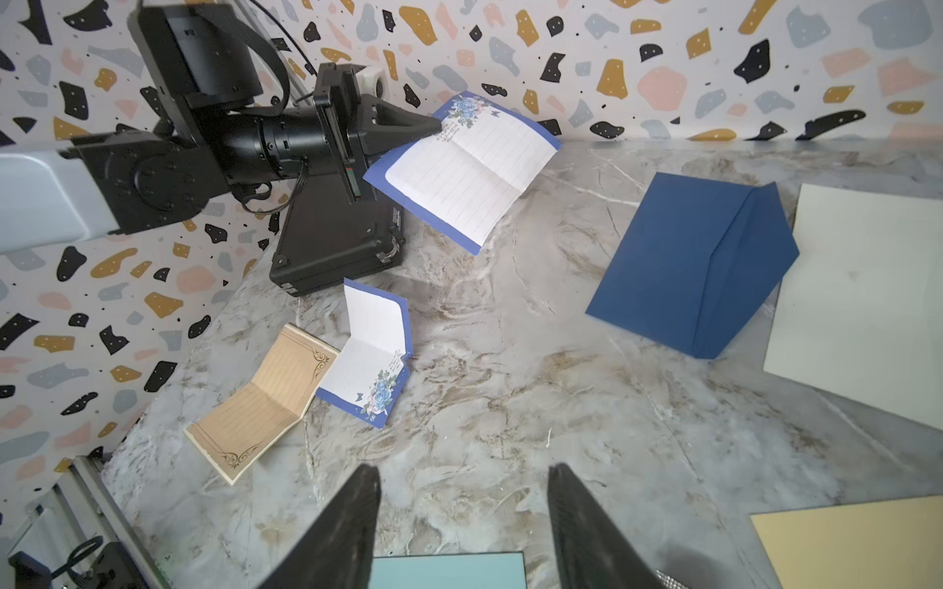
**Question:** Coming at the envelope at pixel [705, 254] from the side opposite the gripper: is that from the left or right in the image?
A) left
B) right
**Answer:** B)

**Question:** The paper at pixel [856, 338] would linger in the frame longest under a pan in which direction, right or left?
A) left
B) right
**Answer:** B)

